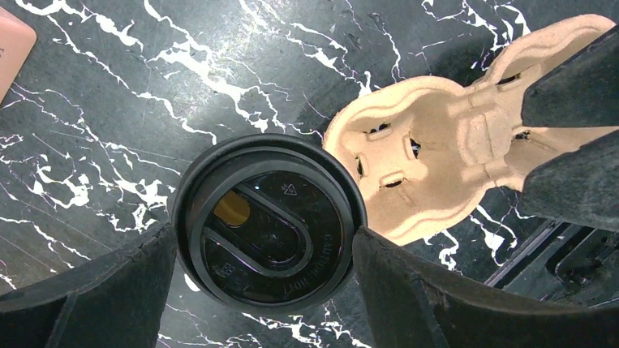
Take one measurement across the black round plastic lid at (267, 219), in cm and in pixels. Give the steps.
True size ≈ 7.8 cm
Edge pixels: (242, 309), (291, 137)
Size in the image = √((291 − 242)² + (309 − 137)²) = 179 px
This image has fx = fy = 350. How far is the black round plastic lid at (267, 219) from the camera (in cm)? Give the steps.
Depth = focal length × true size / size in the image = 350 × 7.8 / 179 = 15.3 cm
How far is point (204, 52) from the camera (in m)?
0.245
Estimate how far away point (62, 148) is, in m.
0.251
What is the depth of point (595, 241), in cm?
30.8
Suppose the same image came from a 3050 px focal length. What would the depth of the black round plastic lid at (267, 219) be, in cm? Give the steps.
Depth = focal length × true size / size in the image = 3050 × 7.8 / 179 = 132.9 cm
